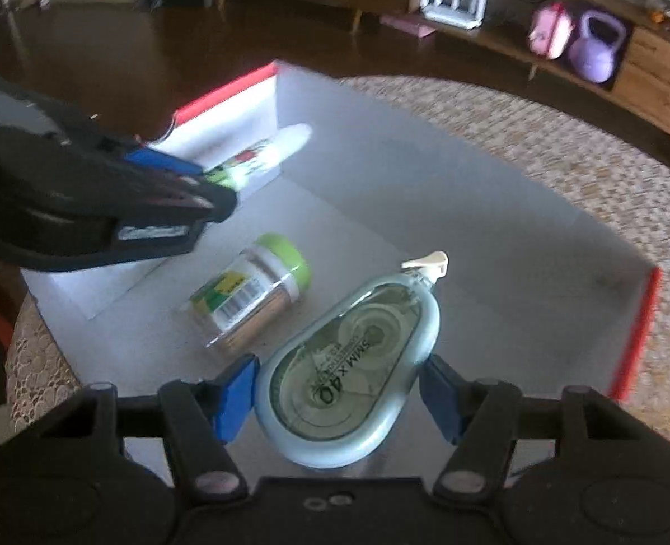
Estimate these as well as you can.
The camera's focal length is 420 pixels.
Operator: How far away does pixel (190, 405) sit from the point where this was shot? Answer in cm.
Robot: about 8.2 centimeters
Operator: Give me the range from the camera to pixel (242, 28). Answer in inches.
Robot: about 67.2 inches
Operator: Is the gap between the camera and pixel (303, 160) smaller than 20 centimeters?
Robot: no
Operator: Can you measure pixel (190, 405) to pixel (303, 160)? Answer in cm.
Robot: about 25.8 centimeters
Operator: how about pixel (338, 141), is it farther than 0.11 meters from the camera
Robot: yes
